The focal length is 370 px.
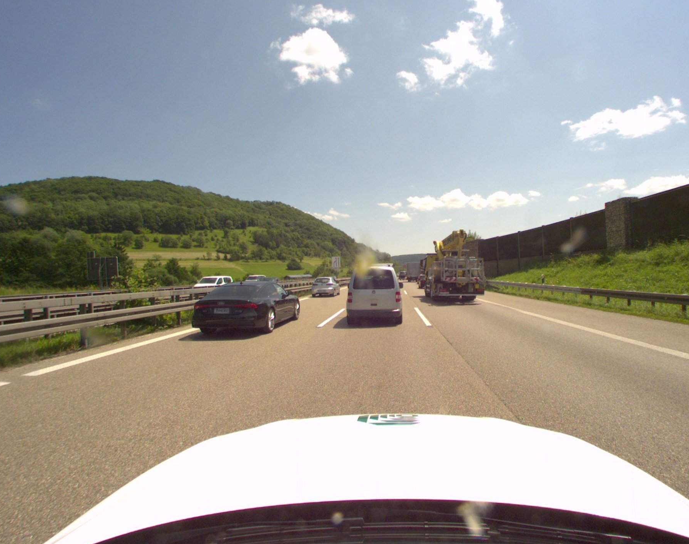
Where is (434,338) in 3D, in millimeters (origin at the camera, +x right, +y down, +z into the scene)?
(2187, 1562, 8716)

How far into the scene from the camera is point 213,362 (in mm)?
6952

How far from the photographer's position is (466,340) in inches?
323

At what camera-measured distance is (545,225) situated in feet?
109

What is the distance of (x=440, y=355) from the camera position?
22.1 ft

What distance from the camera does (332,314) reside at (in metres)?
15.1

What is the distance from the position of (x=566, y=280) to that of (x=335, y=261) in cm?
3377

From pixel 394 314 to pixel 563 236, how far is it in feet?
86.8

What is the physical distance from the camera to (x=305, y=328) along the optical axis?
11.1m

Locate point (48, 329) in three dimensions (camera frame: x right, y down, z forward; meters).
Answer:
(-5.99, 1.18, 8.36)

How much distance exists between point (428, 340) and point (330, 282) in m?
17.9

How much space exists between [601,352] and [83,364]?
9.48m

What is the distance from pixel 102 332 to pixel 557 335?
11842mm

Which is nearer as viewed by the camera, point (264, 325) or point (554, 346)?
point (554, 346)

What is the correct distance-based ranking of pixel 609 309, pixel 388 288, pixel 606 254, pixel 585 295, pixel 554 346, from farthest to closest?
pixel 606 254
pixel 585 295
pixel 609 309
pixel 388 288
pixel 554 346

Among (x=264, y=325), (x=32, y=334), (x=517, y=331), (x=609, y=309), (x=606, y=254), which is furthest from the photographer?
(x=606, y=254)

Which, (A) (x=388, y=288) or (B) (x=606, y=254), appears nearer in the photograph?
(A) (x=388, y=288)

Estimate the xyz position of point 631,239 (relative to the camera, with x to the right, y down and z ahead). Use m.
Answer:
(18.22, -2.02, 21.71)

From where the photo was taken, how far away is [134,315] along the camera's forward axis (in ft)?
36.2

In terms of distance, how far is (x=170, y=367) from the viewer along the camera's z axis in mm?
6679

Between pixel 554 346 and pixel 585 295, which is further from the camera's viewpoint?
pixel 585 295

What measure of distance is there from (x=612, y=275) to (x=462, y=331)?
1565 cm

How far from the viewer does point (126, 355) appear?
26.3 feet
